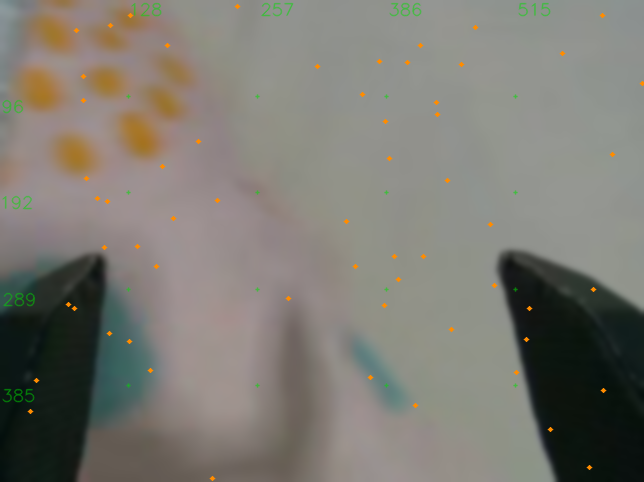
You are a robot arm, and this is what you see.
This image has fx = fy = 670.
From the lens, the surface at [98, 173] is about 7.5 inches away.
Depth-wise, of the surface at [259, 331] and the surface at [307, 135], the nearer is the surface at [259, 331].
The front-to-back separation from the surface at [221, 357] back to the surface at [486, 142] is 8.2 inches.
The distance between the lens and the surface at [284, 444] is 7.6 inches.
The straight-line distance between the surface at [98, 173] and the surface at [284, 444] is 3.7 inches.
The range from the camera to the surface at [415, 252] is 14.2 inches.
